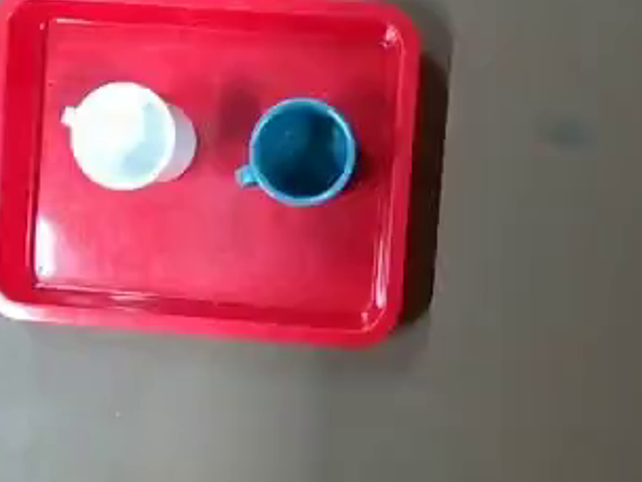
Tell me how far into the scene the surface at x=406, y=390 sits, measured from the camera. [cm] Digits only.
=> 65.8
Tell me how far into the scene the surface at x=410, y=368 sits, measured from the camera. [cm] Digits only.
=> 65.6
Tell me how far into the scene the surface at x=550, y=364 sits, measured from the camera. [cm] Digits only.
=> 63.7
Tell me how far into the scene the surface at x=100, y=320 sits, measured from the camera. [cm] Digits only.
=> 66.6
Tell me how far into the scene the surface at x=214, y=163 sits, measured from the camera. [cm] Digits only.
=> 67.3
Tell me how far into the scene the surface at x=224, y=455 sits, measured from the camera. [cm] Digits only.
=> 68.6
